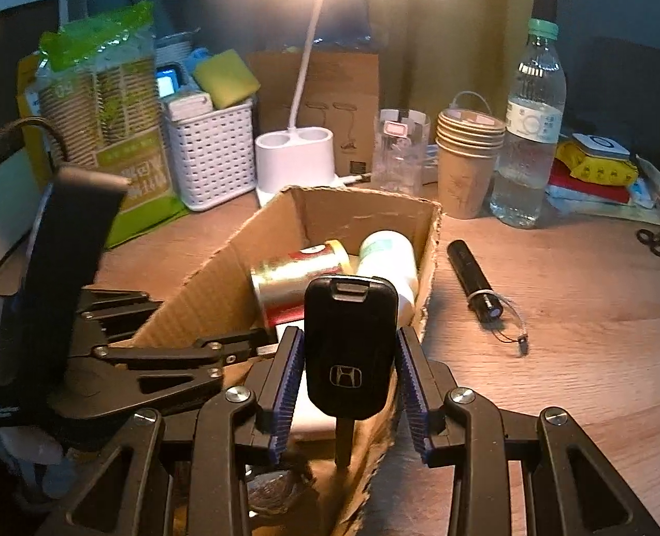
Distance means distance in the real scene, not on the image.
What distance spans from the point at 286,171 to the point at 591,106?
605mm

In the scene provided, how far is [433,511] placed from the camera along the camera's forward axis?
0.13m

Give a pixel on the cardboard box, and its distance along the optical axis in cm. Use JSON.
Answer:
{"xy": [368, 210], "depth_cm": 25.5}

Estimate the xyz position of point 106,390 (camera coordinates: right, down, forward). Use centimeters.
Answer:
(-8.8, 4.9, 9.5)

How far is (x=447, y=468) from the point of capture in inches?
5.80

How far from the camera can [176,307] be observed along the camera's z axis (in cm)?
16.9

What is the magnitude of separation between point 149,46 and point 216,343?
30.5 centimetres

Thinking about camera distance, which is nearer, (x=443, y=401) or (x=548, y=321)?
(x=443, y=401)

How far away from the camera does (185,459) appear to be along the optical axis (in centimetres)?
6.8

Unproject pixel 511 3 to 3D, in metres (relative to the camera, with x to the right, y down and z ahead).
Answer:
(0.241, -0.356, 0.265)

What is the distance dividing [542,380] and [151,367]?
0.24 metres

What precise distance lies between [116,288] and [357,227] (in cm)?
24.2

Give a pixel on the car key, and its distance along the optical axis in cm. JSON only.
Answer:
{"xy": [350, 353], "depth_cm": 11.2}

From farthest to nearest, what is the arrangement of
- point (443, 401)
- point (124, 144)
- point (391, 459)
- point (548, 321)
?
point (124, 144) → point (548, 321) → point (391, 459) → point (443, 401)

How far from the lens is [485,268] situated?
27.3cm

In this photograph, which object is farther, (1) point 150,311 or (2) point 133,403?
(1) point 150,311

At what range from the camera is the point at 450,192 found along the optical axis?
1.056ft

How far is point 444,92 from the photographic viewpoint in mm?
397

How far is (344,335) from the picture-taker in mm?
110
